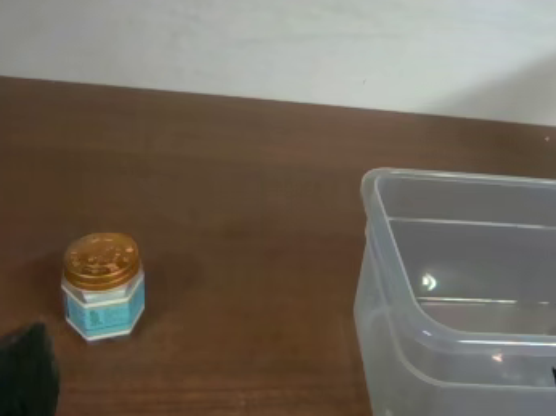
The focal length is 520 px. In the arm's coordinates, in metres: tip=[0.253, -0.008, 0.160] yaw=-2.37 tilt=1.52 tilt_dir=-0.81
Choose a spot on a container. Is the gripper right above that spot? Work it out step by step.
Container: pixel (502, 252)
Going straight down, the gripper lands: below the image
Gap right in the image ≈ 0.147 m
Gap up in the image ≈ 0.209 m
Image right, in the arm's axes = (cos(yaw), sin(yaw)) = (cos(-2.37), sin(-2.37)) = (-0.717, -0.697)
Image up, in the arm's axes = (-sin(yaw), cos(yaw)) = (0.697, -0.717)
Move = gap right × image right + gap up × image up = 0.147 × (-0.717, -0.697) + 0.209 × (0.697, -0.717) = (0.040, -0.252) m
Target = tip + move = (0.253, -0.008) + (0.040, -0.252) = (0.293, -0.260) m
Length of the move = √(0.040² + (-0.252)²) = 0.255 m
Lined up (within 0.02 m)? 0.255 ≥ 0.02, so no
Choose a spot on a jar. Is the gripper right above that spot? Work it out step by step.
Jar: pixel (103, 275)
Going straight down, the gripper lands: below the image
Gap right in the image ≈ -0.093 m
Gap up in the image ≈ 0.145 m
Image right, in the arm's axes = (cos(yaw), sin(yaw)) = (cos(-2.37), sin(-2.37)) = (-0.717, -0.697)
Image up, in the arm's axes = (-sin(yaw), cos(yaw)) = (0.697, -0.717)
Move = gap right × image right + gap up × image up = -0.093 × (-0.717, -0.697) + 0.145 × (0.697, -0.717) = (0.168, -0.039) m
Target = tip + move = (0.253, -0.008) + (0.168, -0.039) = (0.421, -0.047) m
Length of the move = √(0.168² + (-0.039)²) = 0.172 m
Lined up (within 0.02 m)? 0.172 ≥ 0.02, so no
